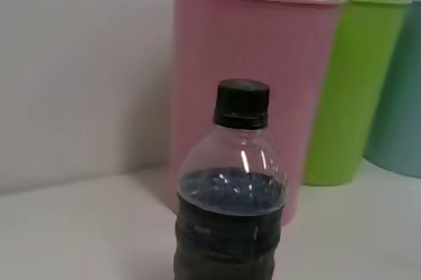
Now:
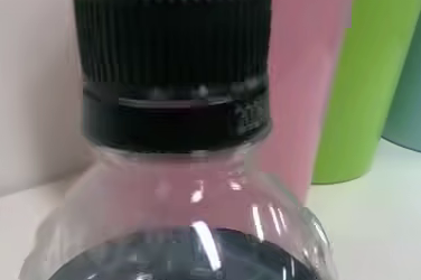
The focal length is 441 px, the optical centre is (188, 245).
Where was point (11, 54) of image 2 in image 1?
[123, 88]
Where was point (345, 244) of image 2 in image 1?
[325, 220]
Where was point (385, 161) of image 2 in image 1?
[366, 176]
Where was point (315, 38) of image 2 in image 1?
[302, 91]
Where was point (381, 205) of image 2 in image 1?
[355, 201]
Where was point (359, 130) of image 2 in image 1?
[344, 151]
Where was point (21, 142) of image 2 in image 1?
[120, 143]
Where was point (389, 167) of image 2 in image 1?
[368, 180]
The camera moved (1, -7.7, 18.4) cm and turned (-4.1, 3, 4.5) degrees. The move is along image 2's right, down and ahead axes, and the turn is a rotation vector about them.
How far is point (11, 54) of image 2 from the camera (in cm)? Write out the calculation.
Match in image 1: (123, 88)
Lens distortion: small
Without the rotation = (123, 88) rotated by (4.1, -3, -4.5) degrees = (83, 56)
Disparity in x = 83 − 11 = 72 px
Pixels from centre = 83 − 188 = -105 px
Depth = (focal length × move right − pixels from centre × move ahead) / disparity = (441 × 1 − (-105) × 18.4) / 72 = (441 − (-1932)) / 72 = 2373 / 72 = 33.0 cm
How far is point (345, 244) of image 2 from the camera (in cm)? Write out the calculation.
Match in image 1: (325, 220)
Lens distortion: small
Without the rotation = (325, 220) rotated by (4.1, -3, -4.5) degrees = (297, 179)
Disparity in y = 179 − 244 = -65 px
Pixels from centre = 179 − 245 = -66 px
Depth = (focal length × move down − pixels from centre × move ahead) / disparity = (441 × (-7.7) − (-66) × 18.4) / (-65) = (-3395.7 − (-1214.4)) / (-65) = -2181.3 / (-65) = 33.6 cm
